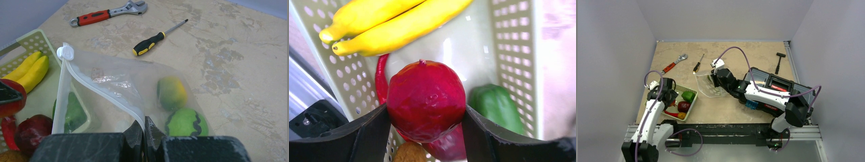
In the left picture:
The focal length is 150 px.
- the yellow-green fruit at (171,92) aperture needed (mm): 70
- camera range to the yellow-green fruit at (171,92) (mm): 359
